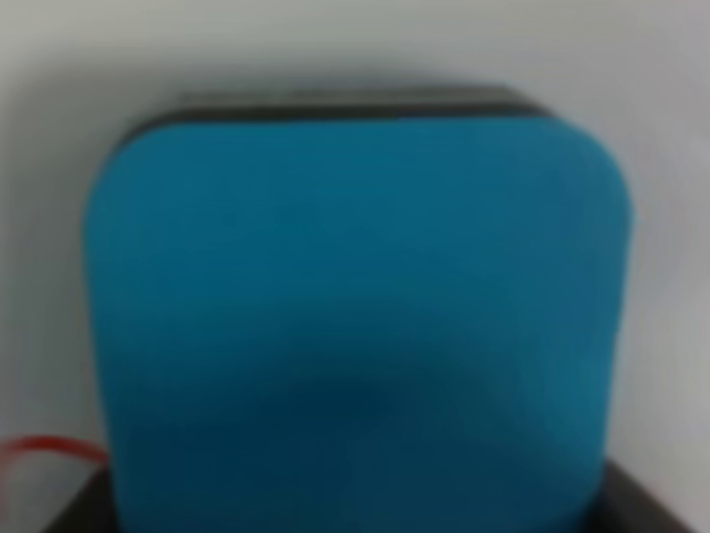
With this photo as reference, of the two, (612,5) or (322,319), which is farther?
(612,5)

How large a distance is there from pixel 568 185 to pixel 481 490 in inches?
1.23

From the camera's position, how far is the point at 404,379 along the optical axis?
9.6 centimetres

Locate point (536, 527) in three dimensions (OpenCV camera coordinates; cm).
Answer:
(1.8, 2.6, 10.2)

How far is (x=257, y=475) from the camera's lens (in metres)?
0.098

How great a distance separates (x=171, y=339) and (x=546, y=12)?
0.056 m

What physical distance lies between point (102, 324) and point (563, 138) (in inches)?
1.73

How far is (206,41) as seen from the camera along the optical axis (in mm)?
112

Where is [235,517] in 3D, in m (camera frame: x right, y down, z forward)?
(-0.012, 0.025, 0.099)

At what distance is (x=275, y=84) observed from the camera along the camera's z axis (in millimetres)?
114

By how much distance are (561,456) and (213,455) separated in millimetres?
34

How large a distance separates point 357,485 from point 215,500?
0.014m

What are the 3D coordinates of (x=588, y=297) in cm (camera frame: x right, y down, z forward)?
(2.1, 0.3, 9.5)

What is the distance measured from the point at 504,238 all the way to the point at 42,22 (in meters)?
0.056

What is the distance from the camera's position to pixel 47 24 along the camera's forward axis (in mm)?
110

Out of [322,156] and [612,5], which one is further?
[612,5]

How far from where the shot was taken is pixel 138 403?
94mm

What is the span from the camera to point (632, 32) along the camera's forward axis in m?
0.116

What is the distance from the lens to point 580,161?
9.0cm

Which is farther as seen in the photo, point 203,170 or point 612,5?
point 612,5

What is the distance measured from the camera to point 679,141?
12.0cm
